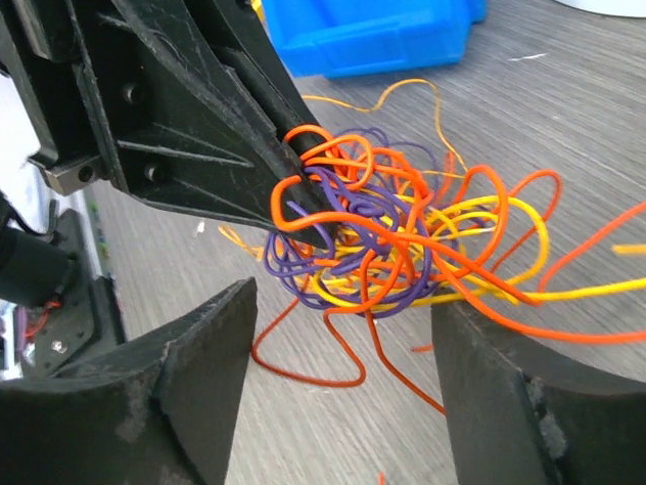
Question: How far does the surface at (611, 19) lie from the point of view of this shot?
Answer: 11.1 inches

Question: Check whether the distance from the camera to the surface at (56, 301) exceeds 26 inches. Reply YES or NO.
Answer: NO

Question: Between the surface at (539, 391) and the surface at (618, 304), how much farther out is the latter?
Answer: 5.6 inches

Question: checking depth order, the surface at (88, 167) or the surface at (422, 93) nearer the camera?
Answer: the surface at (88, 167)

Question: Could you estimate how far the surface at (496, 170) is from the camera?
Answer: 10.8 inches

